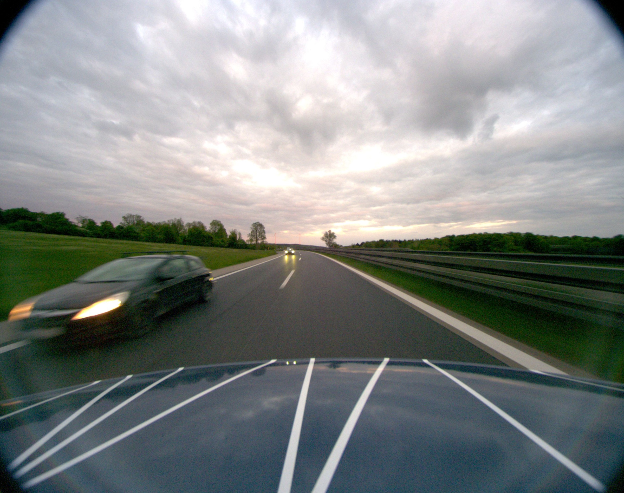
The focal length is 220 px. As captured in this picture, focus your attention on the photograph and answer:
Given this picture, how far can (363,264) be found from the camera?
54.8 feet

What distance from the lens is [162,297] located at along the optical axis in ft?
14.9

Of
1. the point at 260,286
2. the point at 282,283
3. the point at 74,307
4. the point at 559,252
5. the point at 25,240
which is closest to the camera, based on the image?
the point at 74,307

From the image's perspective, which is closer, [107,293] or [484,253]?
[107,293]

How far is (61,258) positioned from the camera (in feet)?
70.8

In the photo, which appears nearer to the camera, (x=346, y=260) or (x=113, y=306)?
(x=113, y=306)

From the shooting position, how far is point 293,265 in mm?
19526

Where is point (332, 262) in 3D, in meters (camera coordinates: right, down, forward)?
(1.96, 1.34, 21.86)

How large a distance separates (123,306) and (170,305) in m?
1.05

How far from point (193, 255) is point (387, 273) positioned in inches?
1440

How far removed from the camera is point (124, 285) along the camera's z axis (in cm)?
438

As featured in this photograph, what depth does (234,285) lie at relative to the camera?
10.1 meters

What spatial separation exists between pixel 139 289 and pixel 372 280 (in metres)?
8.70

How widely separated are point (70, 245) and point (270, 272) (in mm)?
44550

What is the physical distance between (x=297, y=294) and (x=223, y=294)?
2.82 m

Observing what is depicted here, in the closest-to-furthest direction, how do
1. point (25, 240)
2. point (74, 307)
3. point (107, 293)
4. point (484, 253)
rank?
1. point (74, 307)
2. point (107, 293)
3. point (484, 253)
4. point (25, 240)

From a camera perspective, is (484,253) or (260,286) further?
(484,253)

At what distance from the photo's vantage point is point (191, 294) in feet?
18.4

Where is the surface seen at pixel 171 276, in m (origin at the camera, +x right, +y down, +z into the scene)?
(-3.63, 0.71, 5.59)

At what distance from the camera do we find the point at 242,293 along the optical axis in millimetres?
8230

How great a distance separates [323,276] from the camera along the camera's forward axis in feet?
40.0

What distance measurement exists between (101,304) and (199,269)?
283 cm

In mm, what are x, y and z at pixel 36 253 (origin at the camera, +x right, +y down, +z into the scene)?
(-29856, 489, 23618)
